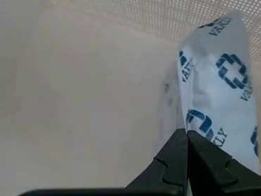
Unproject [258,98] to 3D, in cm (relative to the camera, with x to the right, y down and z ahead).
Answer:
(15.4, 0.0, 25.7)

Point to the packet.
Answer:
(221, 92)

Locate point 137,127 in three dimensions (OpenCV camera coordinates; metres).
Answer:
(0.009, 0.035, 0.277)

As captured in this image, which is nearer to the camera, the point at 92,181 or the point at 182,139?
the point at 182,139

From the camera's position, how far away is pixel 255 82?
0.261 metres

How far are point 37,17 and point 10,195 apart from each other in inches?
8.63

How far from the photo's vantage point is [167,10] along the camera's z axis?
243 mm

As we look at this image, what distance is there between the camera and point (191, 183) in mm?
86

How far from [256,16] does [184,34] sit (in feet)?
0.280

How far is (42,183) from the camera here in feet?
0.929

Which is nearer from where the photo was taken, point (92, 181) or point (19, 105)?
point (92, 181)

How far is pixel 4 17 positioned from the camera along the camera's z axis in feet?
0.914

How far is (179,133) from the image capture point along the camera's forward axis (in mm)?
98

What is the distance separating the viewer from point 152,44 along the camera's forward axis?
0.294 m

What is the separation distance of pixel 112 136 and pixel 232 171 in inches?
8.87

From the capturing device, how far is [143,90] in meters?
0.285

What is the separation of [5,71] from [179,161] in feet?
0.943

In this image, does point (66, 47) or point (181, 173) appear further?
point (66, 47)
